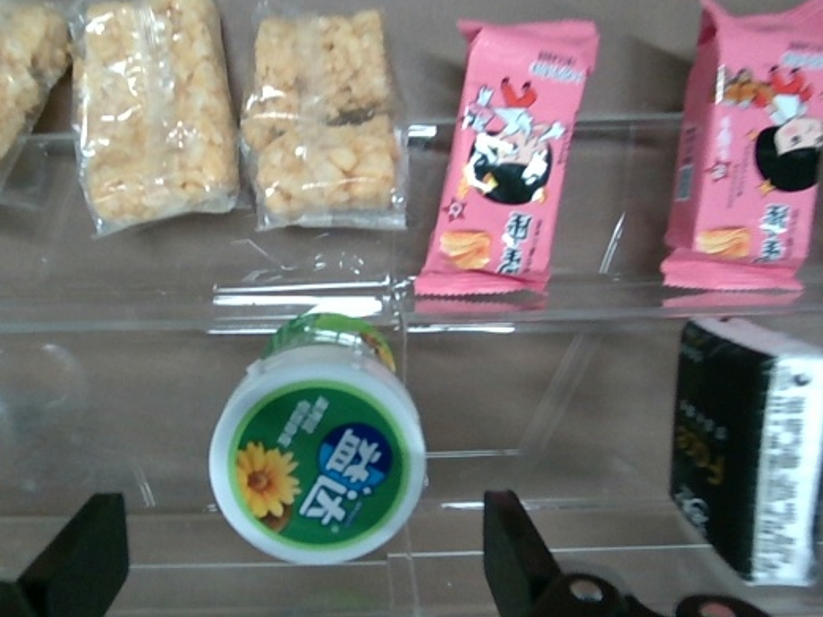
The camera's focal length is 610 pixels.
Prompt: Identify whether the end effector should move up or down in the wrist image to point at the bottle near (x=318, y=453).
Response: up

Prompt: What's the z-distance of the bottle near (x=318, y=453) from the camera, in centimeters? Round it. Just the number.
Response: 15

